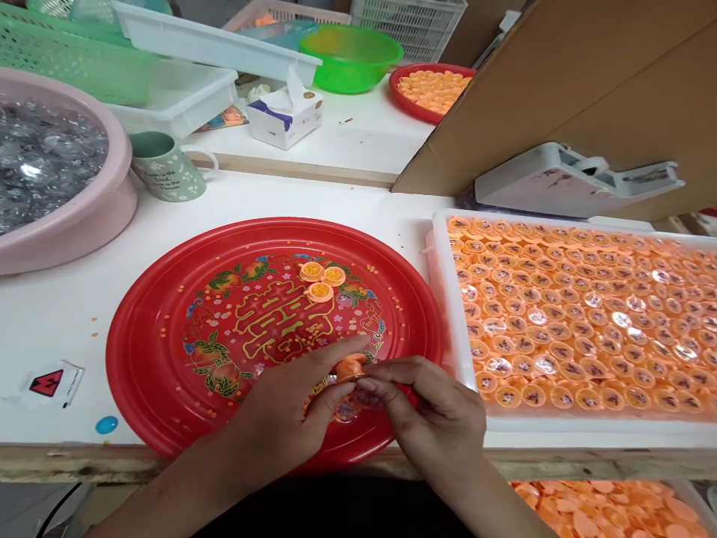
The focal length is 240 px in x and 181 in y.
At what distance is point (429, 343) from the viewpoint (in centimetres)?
33.1

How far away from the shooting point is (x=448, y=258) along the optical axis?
0.359m

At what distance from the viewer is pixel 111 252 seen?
0.315m

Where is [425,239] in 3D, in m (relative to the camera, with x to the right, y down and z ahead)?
(0.120, -0.072, 0.457)

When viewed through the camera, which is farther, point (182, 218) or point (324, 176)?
point (324, 176)

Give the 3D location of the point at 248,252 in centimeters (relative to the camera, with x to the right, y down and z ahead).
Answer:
(-17.7, -3.5, 35.7)

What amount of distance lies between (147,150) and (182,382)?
438 mm

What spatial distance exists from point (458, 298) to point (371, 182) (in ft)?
1.091

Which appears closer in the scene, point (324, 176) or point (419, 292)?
point (419, 292)

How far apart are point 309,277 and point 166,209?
305 mm

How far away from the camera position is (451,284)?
0.343 m

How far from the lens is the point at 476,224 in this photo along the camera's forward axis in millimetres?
392

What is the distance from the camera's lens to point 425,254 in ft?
1.432

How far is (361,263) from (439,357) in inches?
7.93

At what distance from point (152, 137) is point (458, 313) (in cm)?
53.8

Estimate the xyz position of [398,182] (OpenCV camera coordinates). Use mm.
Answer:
(75, -219, 464)

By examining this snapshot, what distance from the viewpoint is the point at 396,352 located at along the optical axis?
0.345 meters

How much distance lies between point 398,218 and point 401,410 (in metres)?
0.398

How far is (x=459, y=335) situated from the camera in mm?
313

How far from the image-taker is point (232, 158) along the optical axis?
418mm
